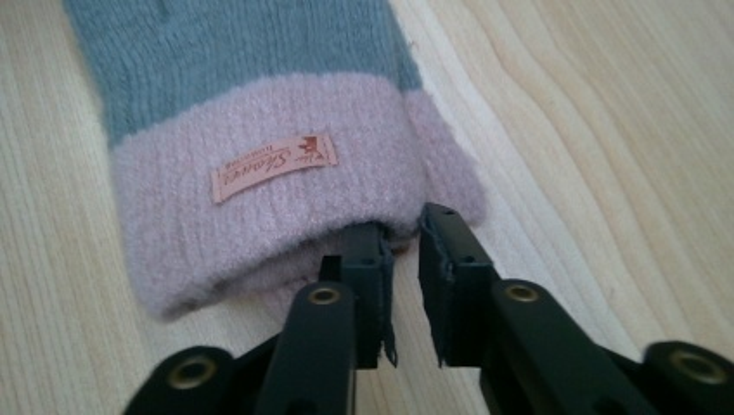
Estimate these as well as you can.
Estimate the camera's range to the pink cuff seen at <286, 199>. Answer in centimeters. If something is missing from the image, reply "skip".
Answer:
9.1
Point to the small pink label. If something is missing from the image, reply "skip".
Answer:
<276, 168>
